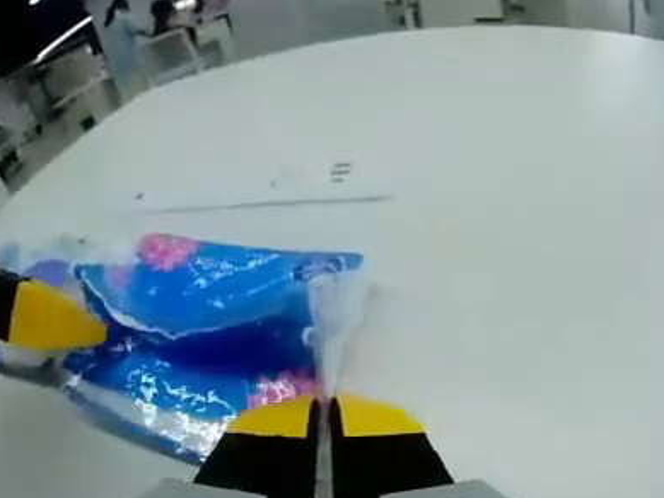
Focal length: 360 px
Measured in 3D, the distance from the surface at (222,444) to the surface at (332,318) is 0.077 m.
The depth of the surface at (50,445) is 0.127 m.
The estimated depth of the surface at (340,391) from the camera is 0.137 m.
Between the surface at (222,444) and the surface at (332,318), the one more in the foreground is the surface at (222,444).
Measured from the camera, the surface at (296,176) is 0.265 m away.
Depth-wise, of the surface at (5,208) and the surface at (338,171), the nearer is the surface at (338,171).
Between the surface at (296,176) and the surface at (50,445), the distance is 0.246 m.
